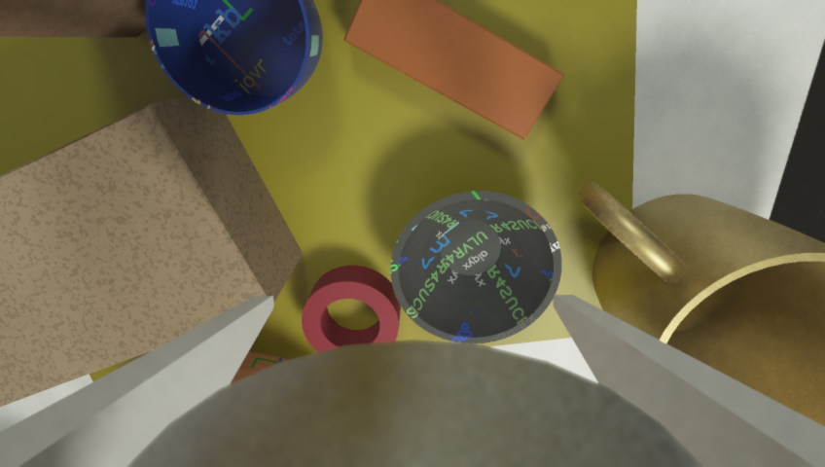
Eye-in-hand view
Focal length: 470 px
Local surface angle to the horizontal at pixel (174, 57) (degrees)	88
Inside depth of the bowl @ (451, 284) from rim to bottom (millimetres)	28
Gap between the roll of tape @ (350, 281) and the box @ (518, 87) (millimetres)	100
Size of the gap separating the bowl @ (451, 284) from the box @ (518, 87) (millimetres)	28
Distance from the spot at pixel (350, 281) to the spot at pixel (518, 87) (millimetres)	123
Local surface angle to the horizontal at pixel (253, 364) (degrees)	90
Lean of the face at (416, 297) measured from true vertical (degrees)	32
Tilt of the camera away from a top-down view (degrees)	22
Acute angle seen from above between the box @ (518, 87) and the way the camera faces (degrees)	66
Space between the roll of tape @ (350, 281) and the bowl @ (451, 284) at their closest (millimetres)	13
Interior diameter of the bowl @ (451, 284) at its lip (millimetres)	73
